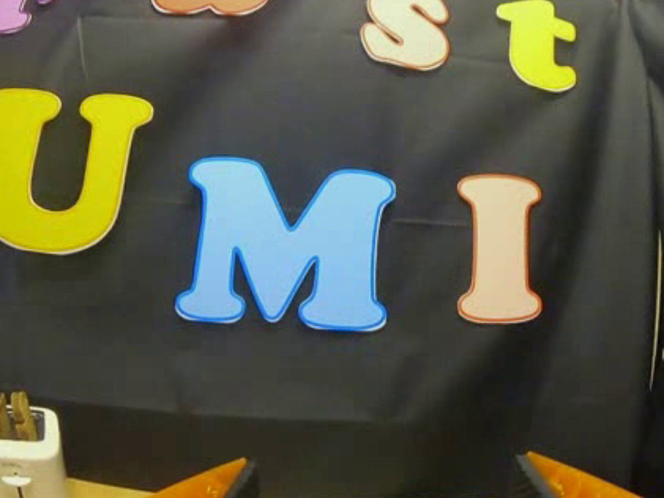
Looking through the camera, the point at column 393, row 254 is about 851 millimetres away.
Of the point at column 290, row 457 and the point at column 284, row 38, the one in front from the camera's view is the point at column 290, row 457.
The point at column 238, row 14 is at a depth of 885 millimetres.
